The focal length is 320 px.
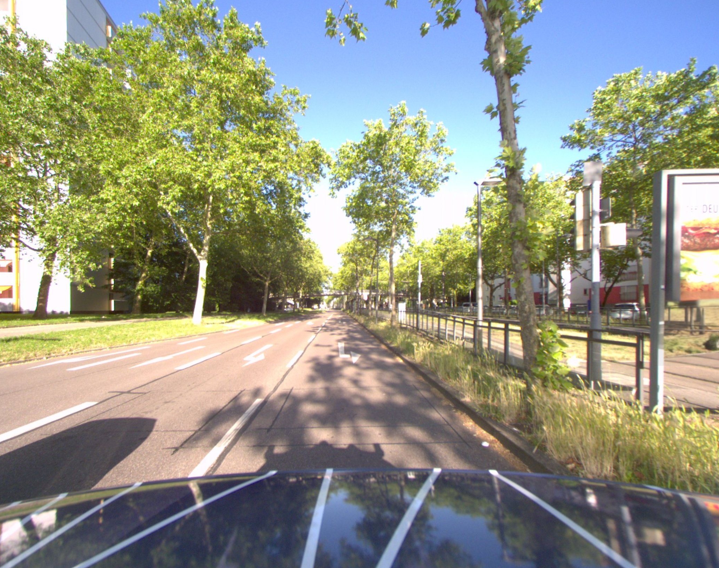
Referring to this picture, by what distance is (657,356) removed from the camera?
3.53 metres

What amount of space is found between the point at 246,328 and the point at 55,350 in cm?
1463

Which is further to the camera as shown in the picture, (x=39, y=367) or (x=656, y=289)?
(x=39, y=367)

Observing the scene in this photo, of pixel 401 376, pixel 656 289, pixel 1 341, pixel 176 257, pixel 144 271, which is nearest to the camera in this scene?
pixel 656 289

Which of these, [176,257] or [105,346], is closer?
[105,346]

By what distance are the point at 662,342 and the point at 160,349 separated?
1498 cm

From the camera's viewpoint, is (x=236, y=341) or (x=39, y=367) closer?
(x=39, y=367)

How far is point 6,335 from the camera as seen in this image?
489 inches

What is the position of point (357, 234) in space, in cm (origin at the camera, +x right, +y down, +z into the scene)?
(-43, -410, 2743)

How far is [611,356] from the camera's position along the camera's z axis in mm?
4099

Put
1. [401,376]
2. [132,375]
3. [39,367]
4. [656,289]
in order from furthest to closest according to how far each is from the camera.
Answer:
[39,367], [132,375], [401,376], [656,289]

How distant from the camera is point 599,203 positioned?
5976mm

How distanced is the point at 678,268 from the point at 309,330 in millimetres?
19764

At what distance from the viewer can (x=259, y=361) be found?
973cm

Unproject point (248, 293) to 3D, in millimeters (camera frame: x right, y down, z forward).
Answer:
(-20137, 1615, 54557)

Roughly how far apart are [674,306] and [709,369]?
71 cm

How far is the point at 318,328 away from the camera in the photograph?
2302 cm

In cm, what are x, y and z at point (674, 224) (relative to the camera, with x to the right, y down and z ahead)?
(307, -57, 355)

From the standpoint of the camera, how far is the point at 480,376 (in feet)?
22.0

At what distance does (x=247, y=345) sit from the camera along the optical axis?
1388cm

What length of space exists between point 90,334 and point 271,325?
47.4 ft

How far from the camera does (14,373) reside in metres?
7.89

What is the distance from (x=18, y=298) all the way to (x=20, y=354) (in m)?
33.0
